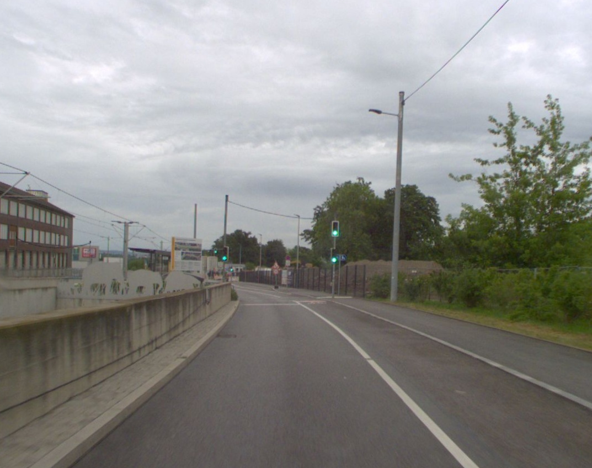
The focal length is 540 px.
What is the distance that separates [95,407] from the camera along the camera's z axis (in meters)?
5.45

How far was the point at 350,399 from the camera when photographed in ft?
20.8

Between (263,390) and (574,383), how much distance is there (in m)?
4.15

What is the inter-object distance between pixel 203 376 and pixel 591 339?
9110mm

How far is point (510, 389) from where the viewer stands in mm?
6874

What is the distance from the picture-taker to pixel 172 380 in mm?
7485

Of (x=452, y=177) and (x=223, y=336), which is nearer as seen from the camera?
(x=223, y=336)

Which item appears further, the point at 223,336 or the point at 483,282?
the point at 483,282

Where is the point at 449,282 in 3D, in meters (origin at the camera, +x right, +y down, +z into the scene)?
(7.08, 2.27, 24.76)

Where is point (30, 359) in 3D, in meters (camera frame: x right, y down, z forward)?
(-2.48, 1.16, 4.87)

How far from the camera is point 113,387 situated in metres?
6.37

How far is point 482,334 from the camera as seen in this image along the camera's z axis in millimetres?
12943

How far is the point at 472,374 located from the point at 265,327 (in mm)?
8051

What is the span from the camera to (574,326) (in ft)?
46.9

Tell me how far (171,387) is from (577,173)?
3503 cm

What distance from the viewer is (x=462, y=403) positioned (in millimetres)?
6280

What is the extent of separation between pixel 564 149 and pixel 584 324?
24.3m

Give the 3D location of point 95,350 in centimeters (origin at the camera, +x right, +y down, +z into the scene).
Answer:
(-252, 145, 657)

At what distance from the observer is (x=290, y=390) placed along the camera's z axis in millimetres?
6912

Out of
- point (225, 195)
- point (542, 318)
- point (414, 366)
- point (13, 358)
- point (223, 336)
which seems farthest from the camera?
point (225, 195)

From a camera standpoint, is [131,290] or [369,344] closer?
[369,344]

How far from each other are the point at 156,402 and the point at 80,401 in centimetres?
95

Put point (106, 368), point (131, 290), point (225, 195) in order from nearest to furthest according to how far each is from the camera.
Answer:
point (106, 368), point (131, 290), point (225, 195)
